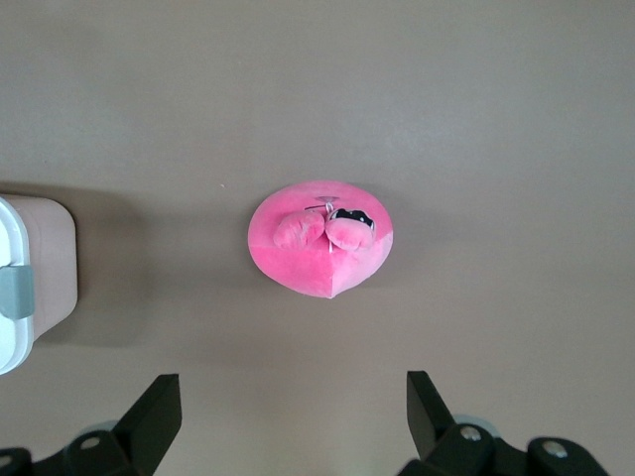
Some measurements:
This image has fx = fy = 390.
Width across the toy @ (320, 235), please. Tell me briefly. Best guess: 0.166 metres.
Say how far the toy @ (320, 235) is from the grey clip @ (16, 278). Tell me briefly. Approximately 0.350 metres.
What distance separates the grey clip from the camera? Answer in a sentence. The grey clip sits about 0.431 metres away.
